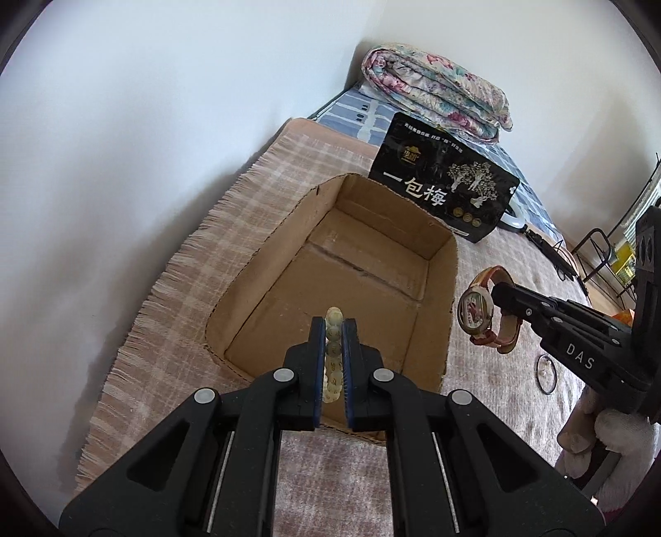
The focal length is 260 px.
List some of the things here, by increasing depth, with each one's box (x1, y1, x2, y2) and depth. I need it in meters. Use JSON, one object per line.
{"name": "brown cardboard box", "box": [206, 174, 457, 391], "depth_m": 0.314}
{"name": "black snack bag", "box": [369, 112, 520, 242], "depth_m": 0.352}
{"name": "floral folded quilt", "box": [361, 43, 513, 143], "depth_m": 0.864}

